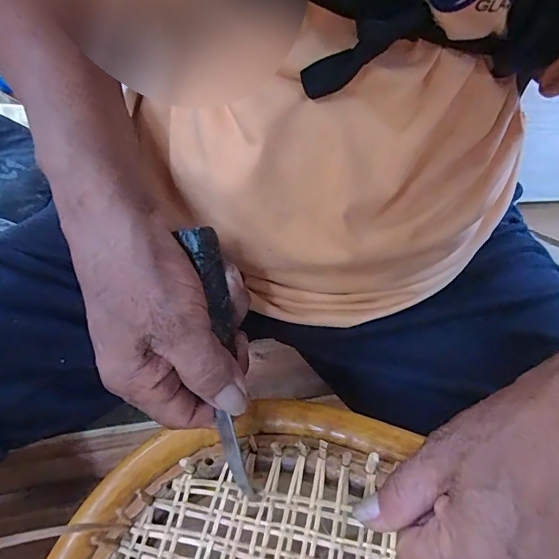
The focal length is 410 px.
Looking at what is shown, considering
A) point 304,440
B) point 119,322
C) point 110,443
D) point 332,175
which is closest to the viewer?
point 119,322

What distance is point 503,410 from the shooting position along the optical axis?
0.586 feet

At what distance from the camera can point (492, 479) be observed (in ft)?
0.55

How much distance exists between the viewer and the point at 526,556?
15.5cm

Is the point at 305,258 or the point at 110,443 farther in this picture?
the point at 110,443

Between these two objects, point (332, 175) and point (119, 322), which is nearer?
point (119, 322)

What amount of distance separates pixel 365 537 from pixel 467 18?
0.25 meters

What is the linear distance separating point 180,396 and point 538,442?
0.16 meters

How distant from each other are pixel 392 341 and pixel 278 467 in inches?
5.12

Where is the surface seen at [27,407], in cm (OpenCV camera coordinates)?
(-15.5, 7.9, 25.5)

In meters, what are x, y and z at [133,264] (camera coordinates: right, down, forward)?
(-0.063, -0.006, 0.178)

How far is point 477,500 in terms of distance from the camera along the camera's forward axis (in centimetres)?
16.6

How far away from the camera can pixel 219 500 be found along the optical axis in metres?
0.23

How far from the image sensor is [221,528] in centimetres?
22.1

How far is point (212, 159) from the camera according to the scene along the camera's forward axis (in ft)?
0.75

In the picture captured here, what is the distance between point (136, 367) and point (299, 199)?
11.9 cm

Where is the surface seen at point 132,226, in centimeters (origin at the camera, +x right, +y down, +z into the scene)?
(-6.5, -2.4, 18.3)

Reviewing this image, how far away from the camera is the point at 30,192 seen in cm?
55.9

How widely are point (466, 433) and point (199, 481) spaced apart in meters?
0.14

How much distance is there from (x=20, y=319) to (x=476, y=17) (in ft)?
0.95

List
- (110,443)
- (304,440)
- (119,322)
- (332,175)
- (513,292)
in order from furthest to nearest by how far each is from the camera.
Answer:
(110,443) > (513,292) > (304,440) > (332,175) > (119,322)

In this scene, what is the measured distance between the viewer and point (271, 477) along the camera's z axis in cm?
23.4
